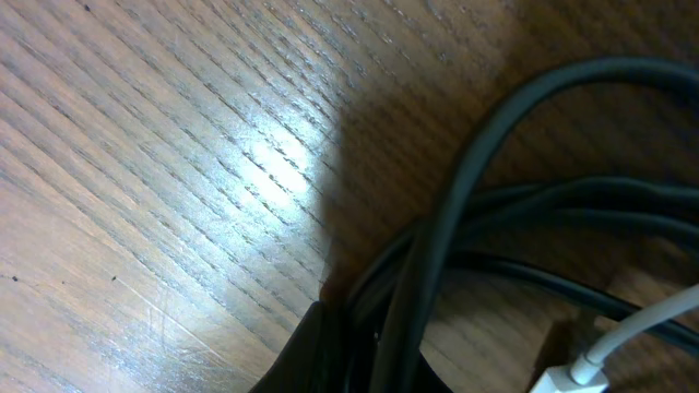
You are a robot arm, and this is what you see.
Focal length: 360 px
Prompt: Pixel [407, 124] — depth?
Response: It's roughly 7.5 cm from the lens.

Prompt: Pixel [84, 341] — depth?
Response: It's roughly 11.7 cm from the lens.

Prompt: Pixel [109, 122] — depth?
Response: It's roughly 8.4 cm from the lens.

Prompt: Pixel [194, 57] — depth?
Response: It's roughly 7.5 cm from the lens.

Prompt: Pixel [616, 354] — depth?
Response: It's roughly 9.1 cm from the lens.

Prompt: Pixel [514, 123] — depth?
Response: It's roughly 7.1 cm from the lens.

